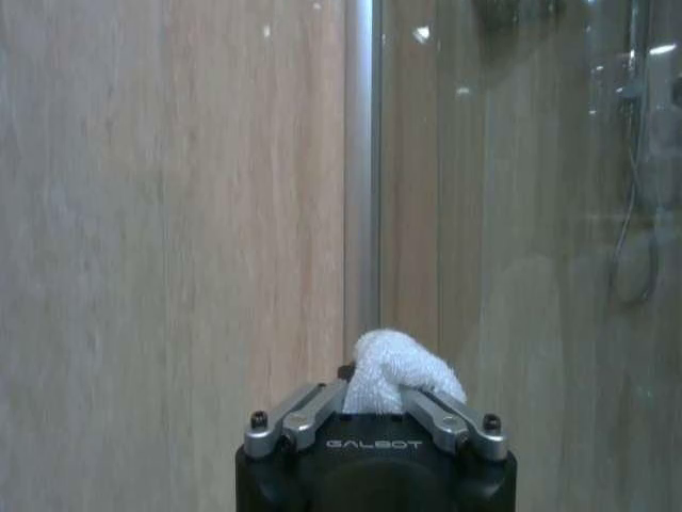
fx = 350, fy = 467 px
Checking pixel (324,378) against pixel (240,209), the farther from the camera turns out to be pixel (324,378).
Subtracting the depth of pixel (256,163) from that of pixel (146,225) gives -87 mm.
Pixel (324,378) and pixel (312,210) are 165 mm apart.
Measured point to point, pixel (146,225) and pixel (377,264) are 292 mm apart.
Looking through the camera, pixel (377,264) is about 480 mm away.
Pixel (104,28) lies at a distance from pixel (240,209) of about 145 mm.
